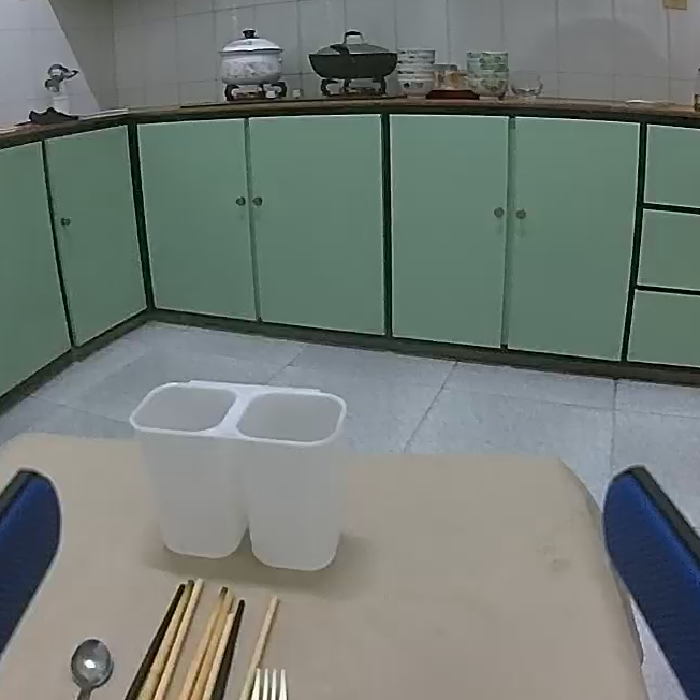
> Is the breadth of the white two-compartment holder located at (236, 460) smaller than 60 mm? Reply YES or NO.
NO
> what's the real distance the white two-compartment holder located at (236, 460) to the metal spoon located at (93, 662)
~178 mm
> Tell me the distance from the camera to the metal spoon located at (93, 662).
The depth is 371 mm.
